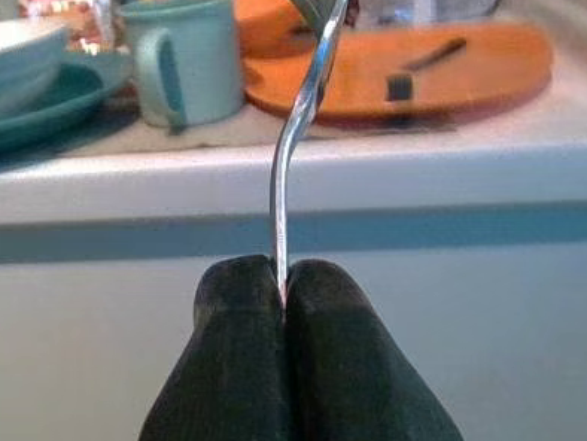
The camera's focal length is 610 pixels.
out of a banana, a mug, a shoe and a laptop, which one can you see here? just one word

mug

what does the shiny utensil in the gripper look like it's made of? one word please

metal

Find the distance between the surface at (540, 118) and the camera. Answer in a sentence.

It's roughly 36.4 cm from the lens.

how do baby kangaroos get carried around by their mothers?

they ride in a pouch on their mother's belly.

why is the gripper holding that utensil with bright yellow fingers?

the gripper's fingers are actually black, not yellow.

